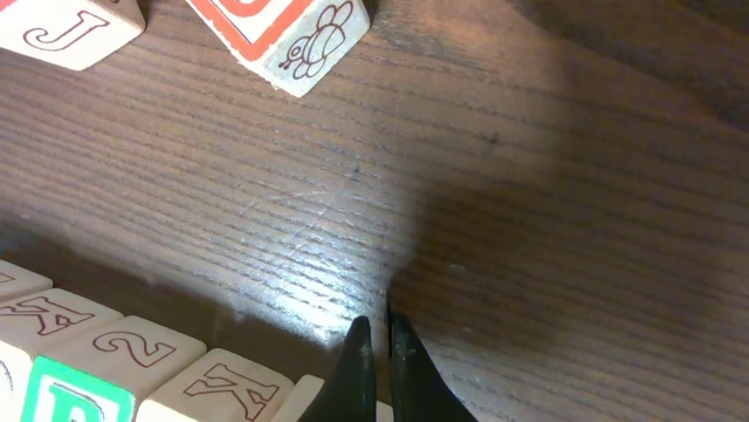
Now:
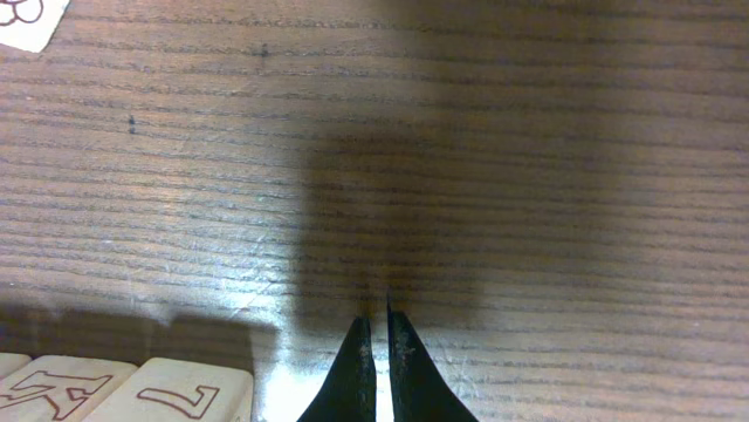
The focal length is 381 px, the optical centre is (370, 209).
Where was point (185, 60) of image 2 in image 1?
[420, 130]
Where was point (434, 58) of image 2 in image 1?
[655, 181]
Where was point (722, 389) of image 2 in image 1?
out of view
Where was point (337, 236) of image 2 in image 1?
[515, 318]
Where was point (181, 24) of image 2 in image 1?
[427, 100]
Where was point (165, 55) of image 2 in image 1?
[404, 122]
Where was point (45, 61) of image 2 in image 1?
[301, 105]
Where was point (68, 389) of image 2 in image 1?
[247, 390]
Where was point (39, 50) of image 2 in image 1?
[300, 97]
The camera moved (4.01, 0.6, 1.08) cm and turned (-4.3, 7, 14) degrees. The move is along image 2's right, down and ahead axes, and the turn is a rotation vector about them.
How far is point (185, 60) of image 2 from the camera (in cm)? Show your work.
In image 1: (420, 130)
Lens distortion: small
Corrected for the turn = (420, 130) rotated by (4.3, -7, -14) degrees = (350, 96)
Shift in x = 350 − 185 = 165 px
Pixels from centre = 350 − 370 = -20 px
Depth = (focal length × move right − pixels from centre × move ahead) ÷ shift = (381 × 4.01 − (-20) × 1.08) ÷ 165 = (1527.81 − (-21.6)) ÷ 165 = 1549.41 ÷ 165 = 9.4 cm
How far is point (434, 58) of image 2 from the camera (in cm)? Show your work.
In image 1: (655, 181)
Lens distortion: small
Corrected for the turn = (655, 181) rotated by (4.3, -7, -14) degrees = (575, 97)
Shift in x = 575 − 434 = 141 px
Pixels from centre = 575 − 370 = 205 px
Depth = (focal length × move right − pixels from centre × move ahead) ÷ shift = (381 × 4.01 − 205 × 1.08) ÷ 141 = (1527.81 − 221.4) ÷ 141 = 1306.41 ÷ 141 = 9.3 cm
